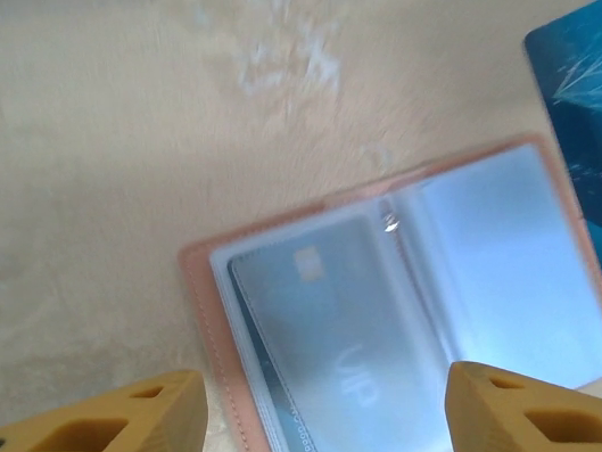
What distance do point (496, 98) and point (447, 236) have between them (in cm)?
6.7

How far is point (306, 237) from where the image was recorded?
0.167 metres

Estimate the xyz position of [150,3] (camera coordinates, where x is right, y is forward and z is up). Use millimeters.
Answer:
(-59, 176, 88)

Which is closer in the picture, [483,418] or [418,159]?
[483,418]

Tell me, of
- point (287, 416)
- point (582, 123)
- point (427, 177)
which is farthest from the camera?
point (427, 177)

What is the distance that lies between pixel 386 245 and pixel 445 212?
0.028 meters

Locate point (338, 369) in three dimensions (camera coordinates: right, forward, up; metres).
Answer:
(0.013, 0.157, -0.051)

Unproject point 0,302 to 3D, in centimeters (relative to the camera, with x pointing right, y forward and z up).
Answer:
(-10.4, 15.7, -2.6)

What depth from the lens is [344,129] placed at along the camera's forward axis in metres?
0.179

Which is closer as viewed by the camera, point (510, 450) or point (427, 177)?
point (510, 450)

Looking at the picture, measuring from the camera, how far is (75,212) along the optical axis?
0.536ft

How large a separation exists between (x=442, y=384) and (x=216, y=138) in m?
0.127

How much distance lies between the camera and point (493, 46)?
0.191 m

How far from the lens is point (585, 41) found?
0.104 meters

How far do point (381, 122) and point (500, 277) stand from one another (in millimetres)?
78

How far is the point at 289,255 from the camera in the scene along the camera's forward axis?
6.41 inches

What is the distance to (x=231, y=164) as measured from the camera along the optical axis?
17.2 cm

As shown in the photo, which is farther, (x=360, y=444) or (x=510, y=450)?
(x=360, y=444)

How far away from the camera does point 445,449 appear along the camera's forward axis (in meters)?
0.167

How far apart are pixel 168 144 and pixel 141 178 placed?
1.6 cm

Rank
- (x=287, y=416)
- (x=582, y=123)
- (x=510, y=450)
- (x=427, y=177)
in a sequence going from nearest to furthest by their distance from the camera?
(x=510, y=450), (x=582, y=123), (x=287, y=416), (x=427, y=177)

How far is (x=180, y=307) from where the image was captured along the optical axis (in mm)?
164
